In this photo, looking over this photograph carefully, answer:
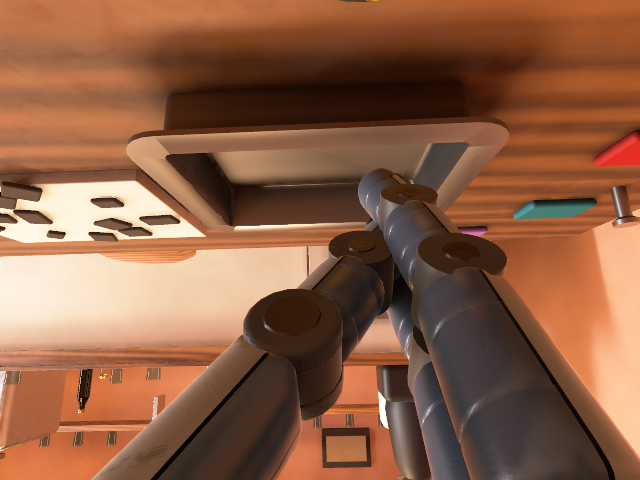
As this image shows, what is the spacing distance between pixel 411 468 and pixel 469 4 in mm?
1938

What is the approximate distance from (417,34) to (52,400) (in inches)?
136.73

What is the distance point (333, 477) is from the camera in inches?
166.29

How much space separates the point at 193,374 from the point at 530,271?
3.886m

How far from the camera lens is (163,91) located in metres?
0.272

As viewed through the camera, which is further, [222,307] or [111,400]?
[111,400]

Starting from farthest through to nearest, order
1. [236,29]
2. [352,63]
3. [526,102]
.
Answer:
[526,102], [352,63], [236,29]

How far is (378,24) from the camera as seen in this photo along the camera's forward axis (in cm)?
21.8

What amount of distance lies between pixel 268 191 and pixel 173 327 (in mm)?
1689

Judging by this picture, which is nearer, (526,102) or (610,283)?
(526,102)

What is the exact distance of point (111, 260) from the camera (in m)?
1.999

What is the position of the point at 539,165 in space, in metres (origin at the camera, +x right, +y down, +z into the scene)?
(0.241, -0.082, 0.409)

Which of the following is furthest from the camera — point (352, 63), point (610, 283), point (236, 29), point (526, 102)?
point (610, 283)

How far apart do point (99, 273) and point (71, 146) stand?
1911 millimetres

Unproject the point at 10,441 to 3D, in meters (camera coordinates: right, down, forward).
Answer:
(-1.969, 1.282, 2.370)

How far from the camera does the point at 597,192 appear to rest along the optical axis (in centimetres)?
49.4

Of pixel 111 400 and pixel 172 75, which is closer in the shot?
pixel 172 75

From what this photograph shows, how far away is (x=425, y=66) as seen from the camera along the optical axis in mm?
253

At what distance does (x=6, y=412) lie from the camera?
2.360m

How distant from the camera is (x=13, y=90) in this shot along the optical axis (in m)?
0.266

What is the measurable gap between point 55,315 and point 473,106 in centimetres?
227.3

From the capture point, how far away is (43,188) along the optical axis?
1.303 ft

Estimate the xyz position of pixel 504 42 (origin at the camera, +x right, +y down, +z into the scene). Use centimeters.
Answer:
(11.6, -12.4, 23.4)
